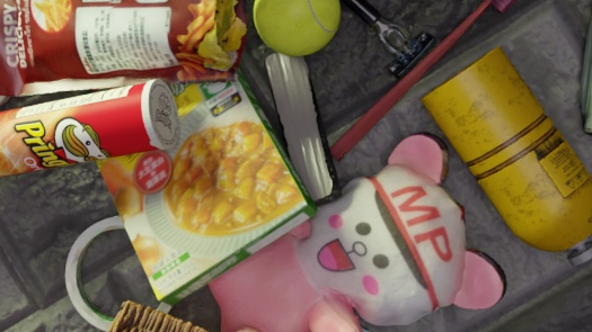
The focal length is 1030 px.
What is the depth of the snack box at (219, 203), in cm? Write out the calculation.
Edges: (171, 83), (261, 249)
Actual size ~ 14.1 cm
Apparent size = sqrt((261 - 171)**2 + (249 - 83)**2) = 189 px
Depth = focal length * actual size / apparent size = 1030 * 14.1 / 189 = 76.8 cm
